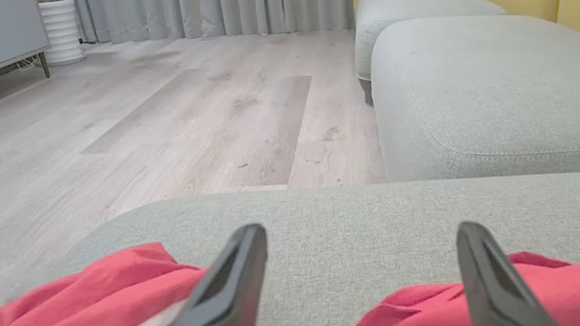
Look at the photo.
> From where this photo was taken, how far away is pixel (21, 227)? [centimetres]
About 127.1 cm
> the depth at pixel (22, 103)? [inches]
About 94.1 in
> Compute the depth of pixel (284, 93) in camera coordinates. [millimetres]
About 2186 mm
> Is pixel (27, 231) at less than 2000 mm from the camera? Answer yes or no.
Yes
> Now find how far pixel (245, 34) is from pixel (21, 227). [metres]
About 2.750 m
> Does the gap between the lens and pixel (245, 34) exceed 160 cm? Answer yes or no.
Yes
